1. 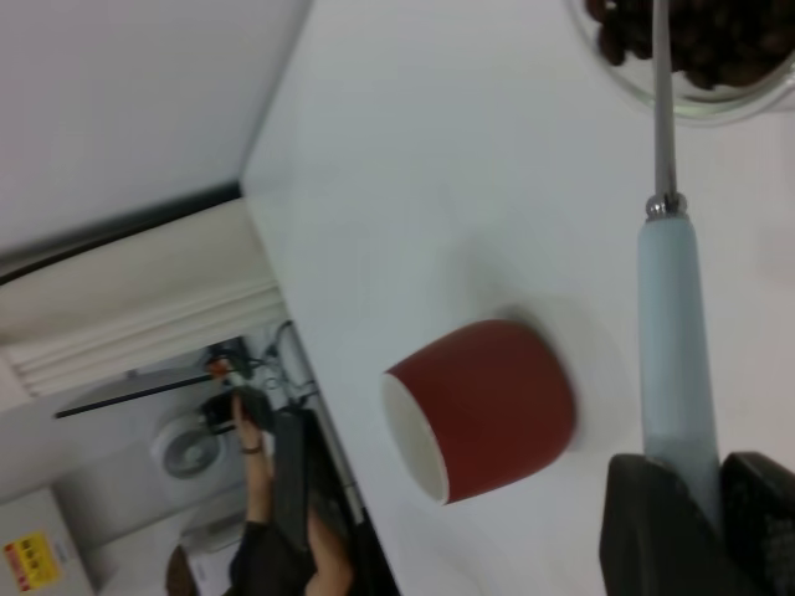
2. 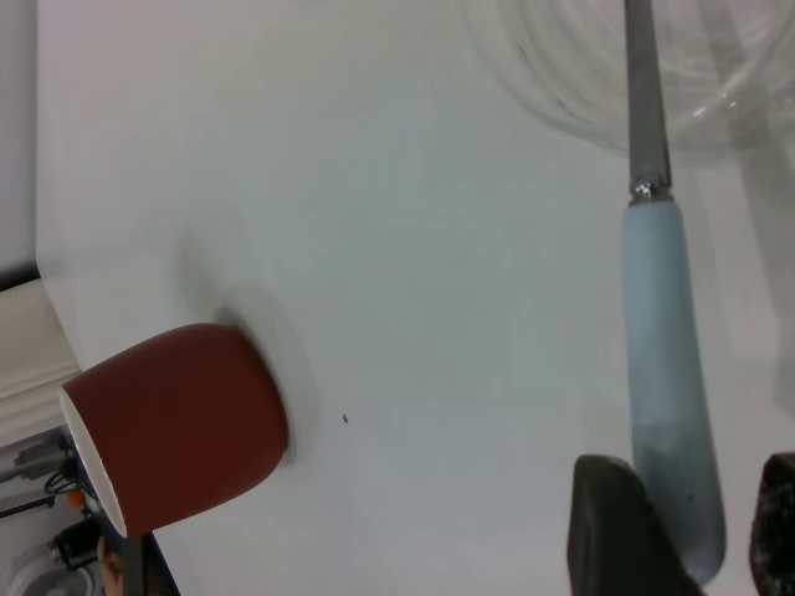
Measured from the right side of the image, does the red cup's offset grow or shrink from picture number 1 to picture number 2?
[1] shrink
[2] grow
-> [2]
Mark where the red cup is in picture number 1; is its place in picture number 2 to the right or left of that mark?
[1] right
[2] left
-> [2]
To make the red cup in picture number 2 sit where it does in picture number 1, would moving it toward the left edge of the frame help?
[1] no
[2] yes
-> [1]
